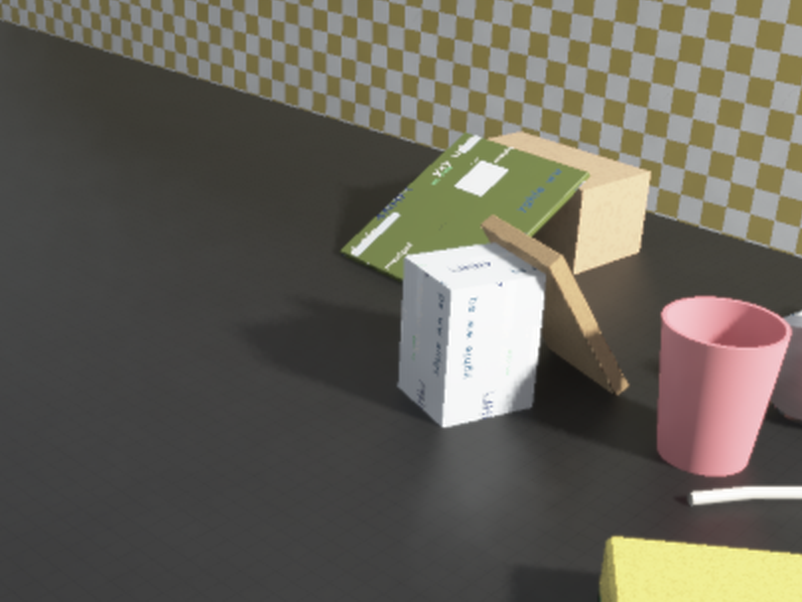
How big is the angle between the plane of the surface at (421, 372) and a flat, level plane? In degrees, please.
Roughly 90 degrees
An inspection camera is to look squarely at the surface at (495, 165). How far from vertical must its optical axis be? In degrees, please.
Roughly 30 degrees
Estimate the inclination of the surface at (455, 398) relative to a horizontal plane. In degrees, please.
Roughly 90 degrees
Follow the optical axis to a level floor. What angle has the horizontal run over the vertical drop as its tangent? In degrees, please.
Roughly 67 degrees
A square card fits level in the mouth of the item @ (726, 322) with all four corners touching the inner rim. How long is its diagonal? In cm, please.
Roughly 5.0 cm
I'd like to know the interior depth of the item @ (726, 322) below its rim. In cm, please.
Roughly 6.1 cm
